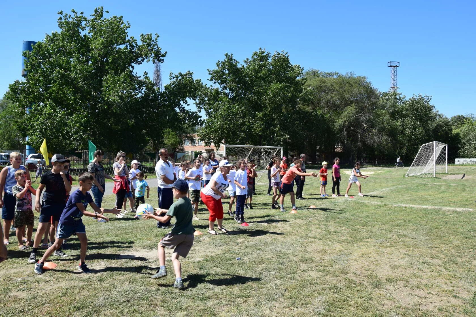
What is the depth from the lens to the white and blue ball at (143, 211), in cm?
526.2
